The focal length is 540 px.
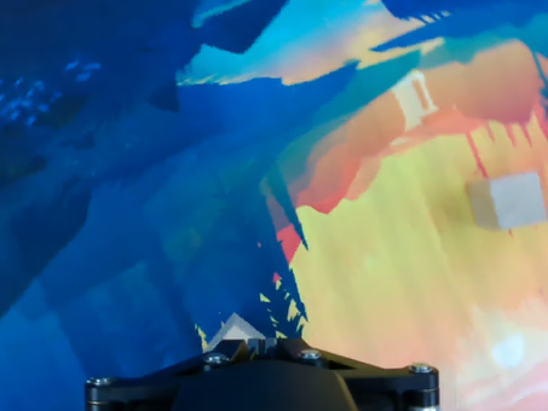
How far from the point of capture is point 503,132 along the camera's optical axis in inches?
13.51

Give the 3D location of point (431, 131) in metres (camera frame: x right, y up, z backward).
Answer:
(0.097, 0.046, -0.340)

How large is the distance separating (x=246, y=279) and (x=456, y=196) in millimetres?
141

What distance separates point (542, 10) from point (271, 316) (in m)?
0.253

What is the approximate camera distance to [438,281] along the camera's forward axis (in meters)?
0.343

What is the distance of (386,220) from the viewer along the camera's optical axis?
0.339 metres

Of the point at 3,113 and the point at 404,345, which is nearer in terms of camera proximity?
the point at 3,113

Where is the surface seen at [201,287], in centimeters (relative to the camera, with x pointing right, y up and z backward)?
(-4.4, -5.0, -33.1)

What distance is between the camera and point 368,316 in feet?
1.115

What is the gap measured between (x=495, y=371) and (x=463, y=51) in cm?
20.1

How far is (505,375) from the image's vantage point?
34.7 centimetres

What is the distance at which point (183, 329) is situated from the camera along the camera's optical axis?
331 millimetres

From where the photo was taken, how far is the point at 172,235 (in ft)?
1.079

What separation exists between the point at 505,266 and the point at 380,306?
83mm

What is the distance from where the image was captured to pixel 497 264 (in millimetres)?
345

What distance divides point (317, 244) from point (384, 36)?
0.133 meters

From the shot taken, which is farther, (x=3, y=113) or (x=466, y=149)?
(x=466, y=149)

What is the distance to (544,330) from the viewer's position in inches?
13.72

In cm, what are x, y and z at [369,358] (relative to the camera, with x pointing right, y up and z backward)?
(5.9, -9.5, -34.0)

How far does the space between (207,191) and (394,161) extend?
0.383ft
